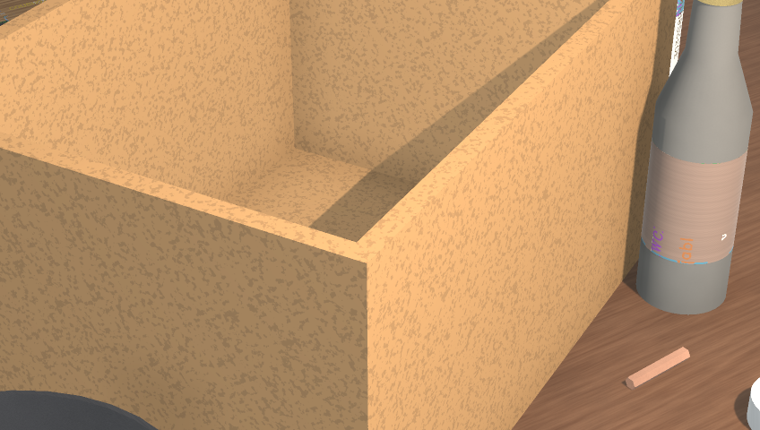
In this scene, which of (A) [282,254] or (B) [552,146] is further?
(B) [552,146]

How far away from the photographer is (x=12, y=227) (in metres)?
0.763

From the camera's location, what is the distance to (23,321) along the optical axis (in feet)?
2.610

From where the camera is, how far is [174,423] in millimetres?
773

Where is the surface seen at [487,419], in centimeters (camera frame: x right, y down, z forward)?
(6.0, 11.5, 85.1)

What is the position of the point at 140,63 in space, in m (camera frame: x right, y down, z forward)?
(-0.153, -0.097, 0.963)

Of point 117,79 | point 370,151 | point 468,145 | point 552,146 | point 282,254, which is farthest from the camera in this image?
point 370,151

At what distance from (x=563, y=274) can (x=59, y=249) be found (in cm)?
31.0

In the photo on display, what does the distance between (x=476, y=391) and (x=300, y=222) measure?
297 mm

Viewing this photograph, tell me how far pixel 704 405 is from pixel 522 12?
288 millimetres

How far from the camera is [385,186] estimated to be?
44.25 inches

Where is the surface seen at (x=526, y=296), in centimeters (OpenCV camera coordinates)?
(8.3, 4.6, 85.4)

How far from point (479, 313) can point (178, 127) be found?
1.038 feet

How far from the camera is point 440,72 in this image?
3.508ft

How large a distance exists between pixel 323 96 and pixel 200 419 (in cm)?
42.2

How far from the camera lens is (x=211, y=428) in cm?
76.0

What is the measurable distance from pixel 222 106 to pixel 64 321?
31.9 cm

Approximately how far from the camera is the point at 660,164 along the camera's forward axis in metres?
0.948

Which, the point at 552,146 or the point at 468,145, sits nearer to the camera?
the point at 468,145

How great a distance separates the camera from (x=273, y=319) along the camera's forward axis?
2.292ft

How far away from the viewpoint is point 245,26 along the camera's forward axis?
1.062 meters

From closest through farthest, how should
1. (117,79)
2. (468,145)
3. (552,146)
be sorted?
(468,145), (552,146), (117,79)
